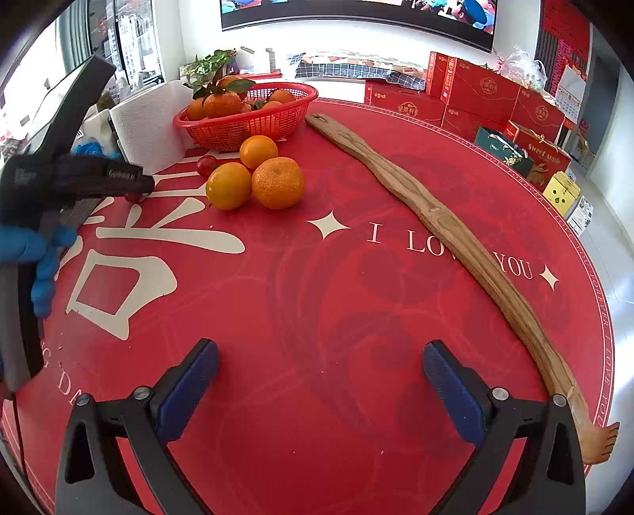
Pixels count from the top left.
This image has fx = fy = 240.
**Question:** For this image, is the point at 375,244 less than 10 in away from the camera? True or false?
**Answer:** True.

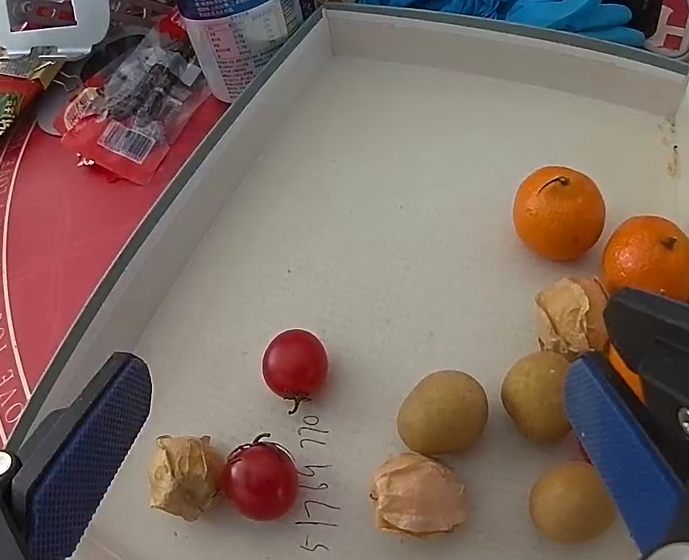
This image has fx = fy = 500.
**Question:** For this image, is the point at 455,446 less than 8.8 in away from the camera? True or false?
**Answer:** True.

